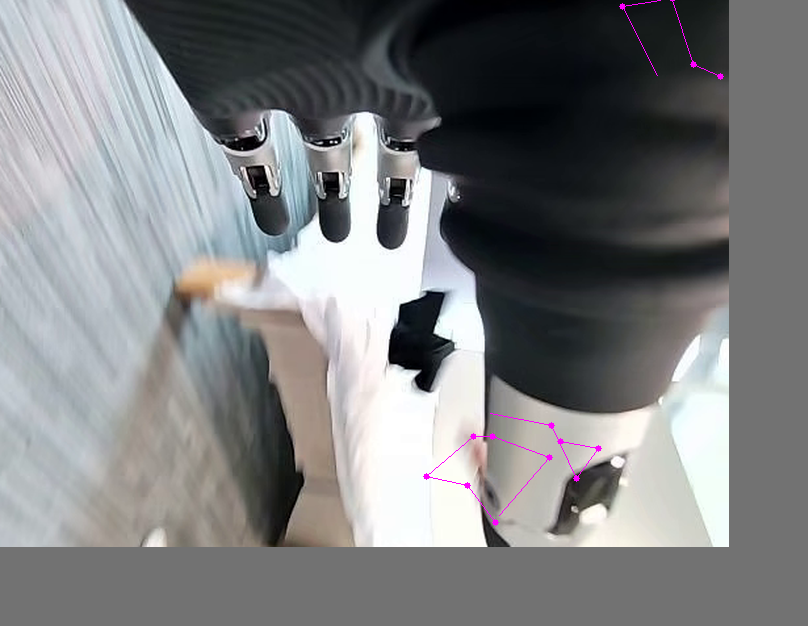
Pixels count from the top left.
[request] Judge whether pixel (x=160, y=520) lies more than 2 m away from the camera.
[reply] No.
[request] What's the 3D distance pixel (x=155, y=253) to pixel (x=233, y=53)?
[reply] 0.934 m.
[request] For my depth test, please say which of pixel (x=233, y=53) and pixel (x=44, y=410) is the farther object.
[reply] Pixel (x=44, y=410).
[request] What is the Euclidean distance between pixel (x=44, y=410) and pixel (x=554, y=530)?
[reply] 0.847 m.
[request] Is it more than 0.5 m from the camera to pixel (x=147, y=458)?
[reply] Yes.
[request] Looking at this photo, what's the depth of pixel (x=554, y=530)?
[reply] 0.076 m.
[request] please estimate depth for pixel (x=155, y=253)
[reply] 0.910 m.
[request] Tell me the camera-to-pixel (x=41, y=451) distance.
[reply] 0.685 m.
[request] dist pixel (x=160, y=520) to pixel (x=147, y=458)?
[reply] 0.201 m.
